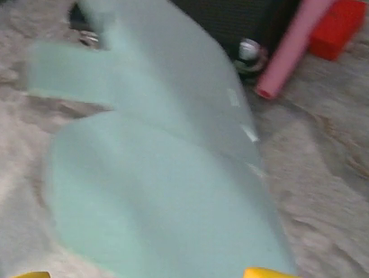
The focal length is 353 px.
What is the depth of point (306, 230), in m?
0.325
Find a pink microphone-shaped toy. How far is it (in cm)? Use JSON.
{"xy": [301, 22], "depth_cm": 38.7}
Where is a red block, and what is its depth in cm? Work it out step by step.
Location: (339, 22)
Edges: (324, 17), (351, 38)
Size in pixels = √((351 - 324)² + (38 - 17)²) = 34 px
Real size ≈ 3.7 cm
Depth = focal length · real size / size in pixels = 353 · 3.7 / 34 = 38.4 cm
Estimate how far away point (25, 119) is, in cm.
54.8
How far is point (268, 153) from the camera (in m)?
0.371
